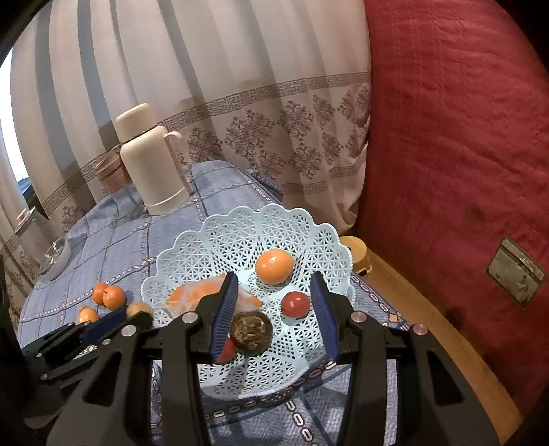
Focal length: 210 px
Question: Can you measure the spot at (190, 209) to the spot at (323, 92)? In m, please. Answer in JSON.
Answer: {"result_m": 0.654}

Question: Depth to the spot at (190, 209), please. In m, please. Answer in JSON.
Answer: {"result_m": 0.404}

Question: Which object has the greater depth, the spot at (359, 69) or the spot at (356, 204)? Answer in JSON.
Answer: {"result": "spot at (356, 204)"}

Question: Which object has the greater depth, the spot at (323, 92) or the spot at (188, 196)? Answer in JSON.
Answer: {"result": "spot at (323, 92)"}

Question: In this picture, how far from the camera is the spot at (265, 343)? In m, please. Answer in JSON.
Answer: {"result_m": 0.167}

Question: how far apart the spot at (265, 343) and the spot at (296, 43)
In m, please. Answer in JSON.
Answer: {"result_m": 0.829}

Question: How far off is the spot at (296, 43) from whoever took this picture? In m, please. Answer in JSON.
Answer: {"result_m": 0.532}

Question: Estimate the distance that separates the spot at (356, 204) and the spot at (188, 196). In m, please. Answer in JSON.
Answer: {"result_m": 0.862}

